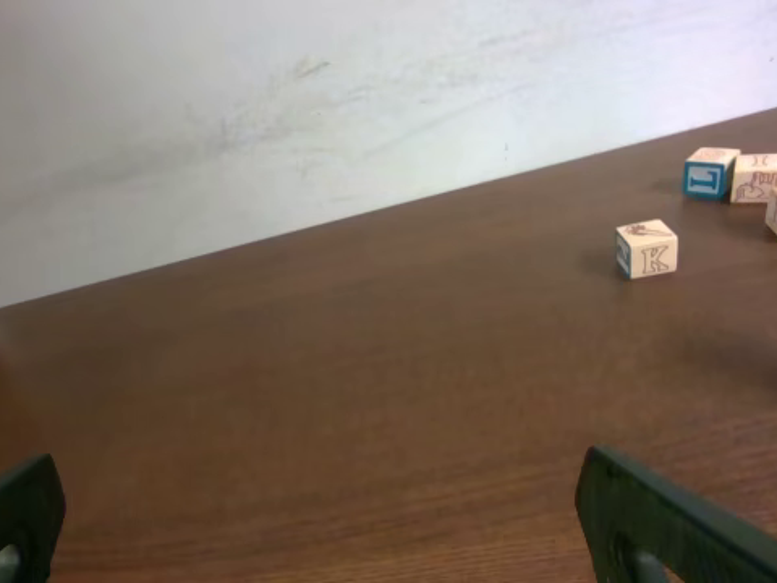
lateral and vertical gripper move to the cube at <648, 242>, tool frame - 22.7 cm right; 5.6 cm down
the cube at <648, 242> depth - 36.4 cm
